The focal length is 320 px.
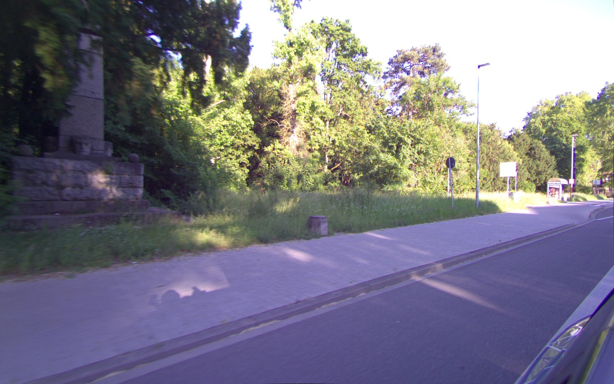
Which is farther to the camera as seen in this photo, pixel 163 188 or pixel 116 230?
pixel 163 188

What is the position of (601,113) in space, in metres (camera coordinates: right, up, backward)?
(71.29, 17.23, -75.78)

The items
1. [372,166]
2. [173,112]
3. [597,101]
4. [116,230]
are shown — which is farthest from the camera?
[597,101]

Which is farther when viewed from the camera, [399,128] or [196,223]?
[399,128]

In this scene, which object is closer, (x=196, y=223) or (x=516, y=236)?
(x=196, y=223)

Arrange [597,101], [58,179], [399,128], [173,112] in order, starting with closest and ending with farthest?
[58,179] < [173,112] < [399,128] < [597,101]

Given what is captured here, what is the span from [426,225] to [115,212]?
1041 cm

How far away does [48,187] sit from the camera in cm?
850

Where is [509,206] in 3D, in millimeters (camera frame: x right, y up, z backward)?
(14084, -1202, -21610)

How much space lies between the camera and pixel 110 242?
19.5 ft

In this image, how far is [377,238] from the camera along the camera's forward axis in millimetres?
8668

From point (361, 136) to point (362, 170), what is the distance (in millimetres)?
5742

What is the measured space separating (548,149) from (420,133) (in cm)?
6420

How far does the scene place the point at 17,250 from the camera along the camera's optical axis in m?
5.14

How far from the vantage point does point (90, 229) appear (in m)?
7.41

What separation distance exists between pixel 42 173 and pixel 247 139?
109ft

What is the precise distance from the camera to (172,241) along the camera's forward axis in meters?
6.67

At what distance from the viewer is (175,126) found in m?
13.2

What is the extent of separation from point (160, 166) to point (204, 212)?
714 cm

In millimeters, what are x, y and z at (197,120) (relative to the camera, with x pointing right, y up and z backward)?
(-4764, 2929, -14347)

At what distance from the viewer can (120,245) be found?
5.81 m

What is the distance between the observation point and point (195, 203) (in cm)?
1199

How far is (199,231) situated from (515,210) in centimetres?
2100
